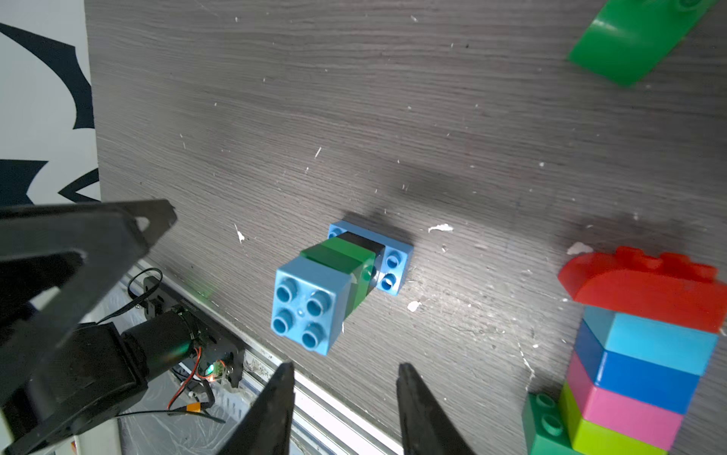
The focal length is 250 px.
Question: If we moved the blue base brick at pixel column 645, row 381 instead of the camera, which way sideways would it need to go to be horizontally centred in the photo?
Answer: Left.

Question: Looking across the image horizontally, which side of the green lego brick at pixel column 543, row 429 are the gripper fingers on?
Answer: Left.

